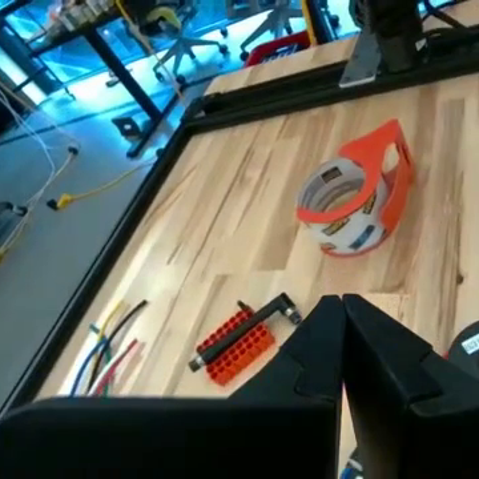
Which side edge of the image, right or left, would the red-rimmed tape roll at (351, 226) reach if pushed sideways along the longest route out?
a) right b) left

b

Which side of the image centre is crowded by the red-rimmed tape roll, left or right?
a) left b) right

b

